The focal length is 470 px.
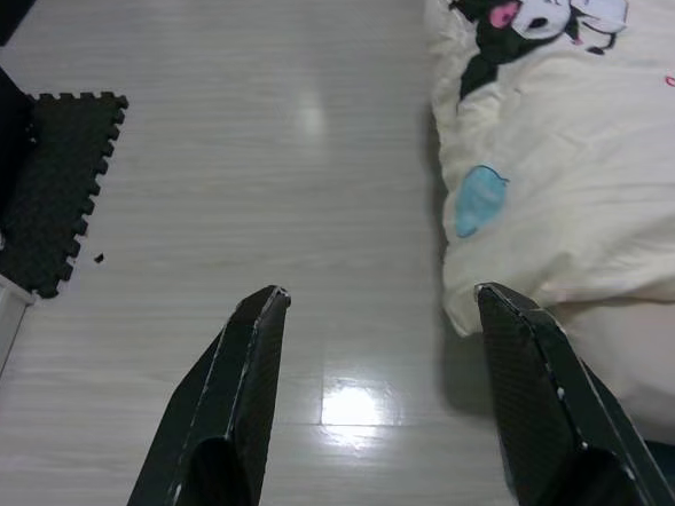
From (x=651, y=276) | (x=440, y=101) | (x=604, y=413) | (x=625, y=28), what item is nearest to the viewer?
(x=604, y=413)

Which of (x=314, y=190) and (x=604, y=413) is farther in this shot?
(x=314, y=190)

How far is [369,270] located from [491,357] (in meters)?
0.752

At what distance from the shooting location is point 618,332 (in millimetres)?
380

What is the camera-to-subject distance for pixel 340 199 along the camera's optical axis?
36.54 inches

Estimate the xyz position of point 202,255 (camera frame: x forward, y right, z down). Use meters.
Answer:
(0.872, -0.248, 0.006)

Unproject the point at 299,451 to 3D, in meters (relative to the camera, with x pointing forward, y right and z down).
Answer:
(0.716, -0.057, 0.303)

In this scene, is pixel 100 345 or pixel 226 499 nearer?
pixel 226 499

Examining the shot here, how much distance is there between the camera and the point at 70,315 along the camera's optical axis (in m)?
0.838

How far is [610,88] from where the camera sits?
44.8 centimetres

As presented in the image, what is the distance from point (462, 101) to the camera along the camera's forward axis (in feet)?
1.854

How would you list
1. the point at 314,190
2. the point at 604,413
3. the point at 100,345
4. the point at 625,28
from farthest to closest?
the point at 314,190
the point at 100,345
the point at 625,28
the point at 604,413

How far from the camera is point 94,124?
1.039 meters

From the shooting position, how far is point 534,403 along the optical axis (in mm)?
79

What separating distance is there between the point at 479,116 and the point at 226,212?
54.4 centimetres

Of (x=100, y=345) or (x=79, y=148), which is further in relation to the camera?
(x=79, y=148)

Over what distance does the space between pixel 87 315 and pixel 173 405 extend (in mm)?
874

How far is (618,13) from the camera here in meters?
0.497

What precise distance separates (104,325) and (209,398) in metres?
0.857

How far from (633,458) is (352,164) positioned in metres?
0.934

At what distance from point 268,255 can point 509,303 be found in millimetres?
792

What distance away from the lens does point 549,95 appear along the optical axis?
0.468 meters

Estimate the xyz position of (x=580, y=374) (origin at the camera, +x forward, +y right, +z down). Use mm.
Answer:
(74, 39, 19)
